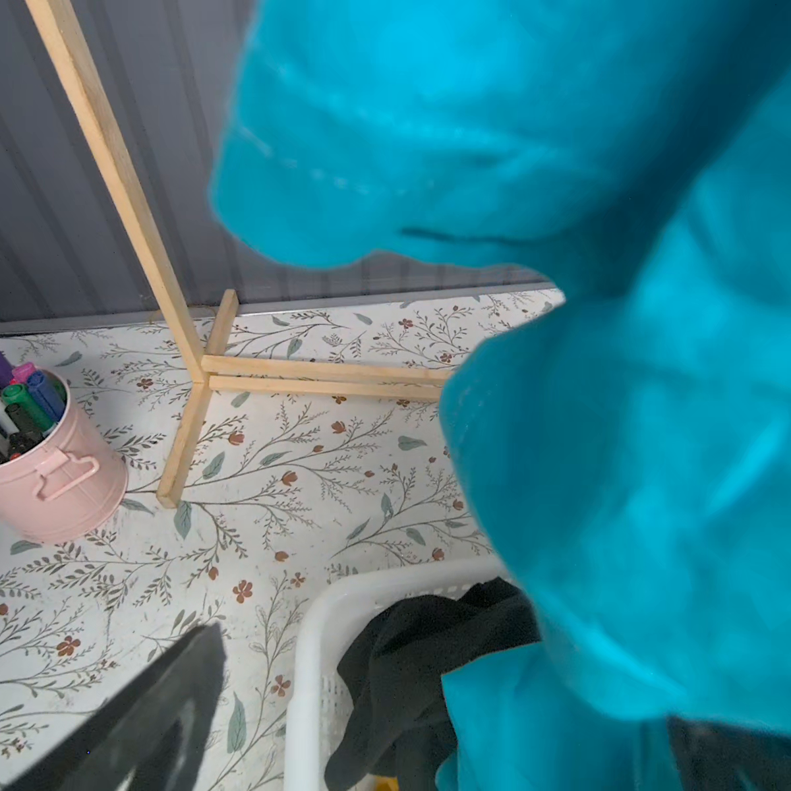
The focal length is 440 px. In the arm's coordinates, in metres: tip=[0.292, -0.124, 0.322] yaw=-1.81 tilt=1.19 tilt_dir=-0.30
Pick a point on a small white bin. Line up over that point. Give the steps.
Small white bin: pixel (356, 597)
Going straight down, the gripper lands at: (383, 741)
Gap right in the image ≈ -0.022 m
Gap up in the image ≈ 0.074 m
Image right, in the arm's axes = (cos(yaw), sin(yaw)) = (cos(-1.81), sin(-1.81)) = (-0.237, -0.972)
Image up, in the arm's axes = (-sin(yaw), cos(yaw)) = (0.972, -0.237)
Move = gap right × image right + gap up × image up = -0.022 × (-0.237, -0.972) + 0.074 × (0.972, -0.237) = (0.077, 0.004) m
Goal = tip + move = (0.292, -0.124) + (0.077, 0.004) = (0.369, -0.120) m
Length of the move = √(0.077² + 0.004²) = 0.077 m
Already lined up (within 0.02 m)? 0.077 ≥ 0.02, so no
